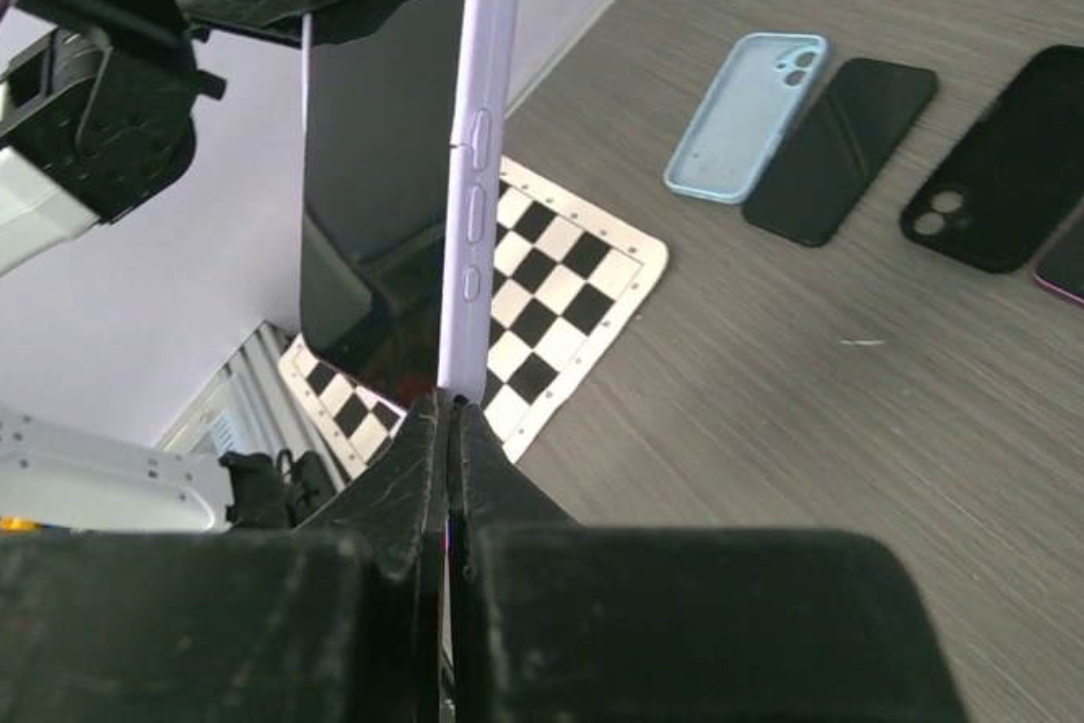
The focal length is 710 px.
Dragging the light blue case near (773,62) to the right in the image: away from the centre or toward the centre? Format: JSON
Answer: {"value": "away from the centre"}
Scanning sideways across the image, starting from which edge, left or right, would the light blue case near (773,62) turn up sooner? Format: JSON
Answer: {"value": "right"}
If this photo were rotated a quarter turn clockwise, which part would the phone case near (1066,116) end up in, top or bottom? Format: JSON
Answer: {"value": "bottom"}
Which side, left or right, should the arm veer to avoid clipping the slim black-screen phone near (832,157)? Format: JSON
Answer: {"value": "left"}
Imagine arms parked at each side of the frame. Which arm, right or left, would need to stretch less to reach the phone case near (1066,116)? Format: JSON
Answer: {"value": "right"}
